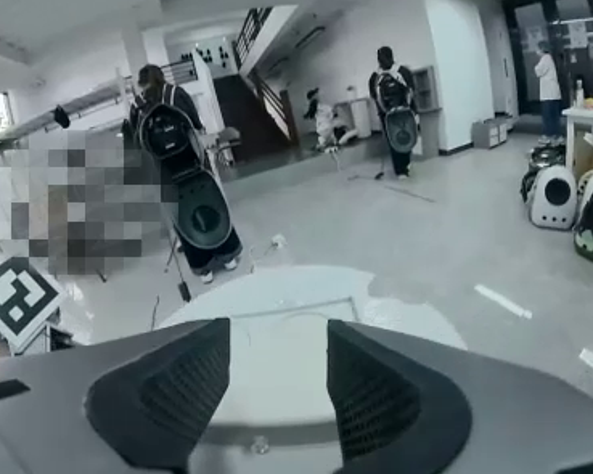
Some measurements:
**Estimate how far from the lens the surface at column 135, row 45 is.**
The depth is 199 cm.

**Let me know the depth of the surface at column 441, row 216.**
It's 182 cm away.

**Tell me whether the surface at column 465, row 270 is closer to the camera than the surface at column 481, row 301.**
Nope

